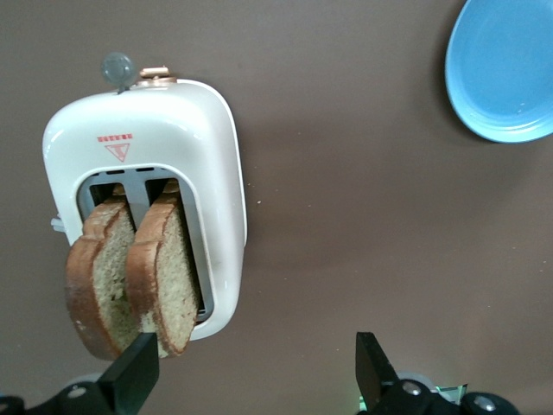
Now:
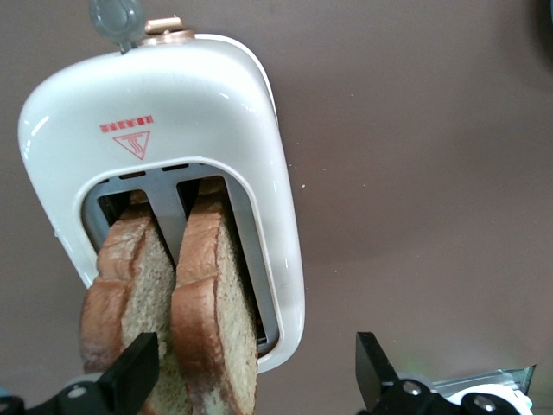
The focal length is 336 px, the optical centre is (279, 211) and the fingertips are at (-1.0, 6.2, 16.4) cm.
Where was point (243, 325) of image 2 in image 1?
[184, 290]
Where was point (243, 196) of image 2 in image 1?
[190, 194]
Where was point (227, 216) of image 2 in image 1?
[180, 208]
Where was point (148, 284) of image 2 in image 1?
[116, 246]
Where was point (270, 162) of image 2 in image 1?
[211, 173]
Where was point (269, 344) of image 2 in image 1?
[206, 314]
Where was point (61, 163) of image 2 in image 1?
[68, 160]
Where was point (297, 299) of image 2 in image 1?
[229, 278]
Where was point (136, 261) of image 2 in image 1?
[110, 228]
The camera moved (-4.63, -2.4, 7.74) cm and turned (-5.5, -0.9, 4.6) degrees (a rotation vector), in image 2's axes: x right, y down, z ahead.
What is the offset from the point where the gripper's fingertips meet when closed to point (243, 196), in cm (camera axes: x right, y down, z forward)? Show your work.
In image 1: (190, 194)
Lens distortion: small
Without the rotation = (190, 194) rotated by (5.5, 0.9, -4.6) degrees = (193, 169)
Disparity in x = 193 - 243 = -50 px
Pixels from centre = 193 - 279 = -86 px
Depth = (focal length * move right - pixels from centre * move ahead) / disparity = (336 * (-4.63) - (-86) * 7.74) / (-50) = (-1555.68 - (-665.64)) / (-50) = -890.04 / (-50) = 17.8 cm
Right of the camera = (x - centre x) * depth / focal length = (243 - 279) * 17.8 / 336 = -1.9 cm
Down from the camera = (y - centre y) * depth / focal length = (196 - 211) * 17.8 / 336 = -0.8 cm
Offset = (right, down, depth) - fingertips = (-1.9, -0.8, 17.8) - (-1.0, 6.2, 16.4) = (-0.9, -7.0, 1.4) cm
Would the fingertips close on that exact spot? no
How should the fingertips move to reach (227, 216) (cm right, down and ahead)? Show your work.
In image 1: (180, 208)
Lens distortion: small
Without the rotation = (180, 208) rotated by (5.5, 0.9, -4.6) degrees = (184, 184)
Disparity in x = 184 - 227 = -43 px
Pixels from centre = 184 - 279 = -95 px
Depth = (focal length * move right - pixels from centre * move ahead) / disparity = (336 * (-4.63) - (-95) * 7.74) / (-43) = (-1555.68 - (-735.3)) / (-43) = -820.38 / (-43) = 19.1 cm
Right of the camera = (x - centre x) * depth / focal length = (227 - 279) * 19.1 / 336 = -3.0 cm
Down from the camera = (y - centre y) * depth / focal length = (216 - 211) * 19.1 / 336 = 0.3 cm
Offset = (right, down, depth) - fingertips = (-3.0, 0.3, 19.1) - (-1.0, 6.2, 16.4) = (-2.0, -5.9, 2.7) cm
Would the fingertips close on that exact spot? no
